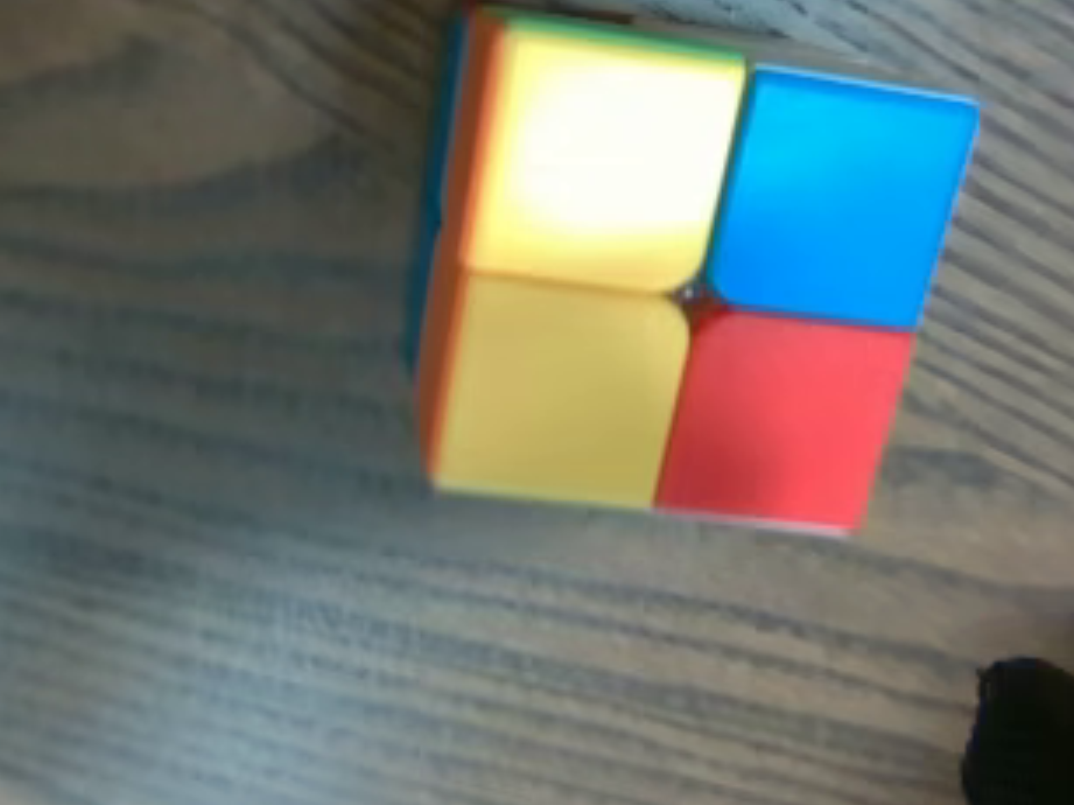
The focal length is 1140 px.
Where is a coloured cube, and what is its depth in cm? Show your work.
Pixel: (687, 201)
Opposite edges: (651, 506), (718, 35)
Size in the image = √((718 - 651)² + (506 - 35)²) = 476 px
Real size ≈ 5.0 cm
Distance = focal length · real size / size in the image = 1140 · 5.0 / 476 = 12.0 cm
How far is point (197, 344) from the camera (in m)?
0.17
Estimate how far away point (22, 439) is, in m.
0.17
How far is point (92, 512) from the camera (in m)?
0.18
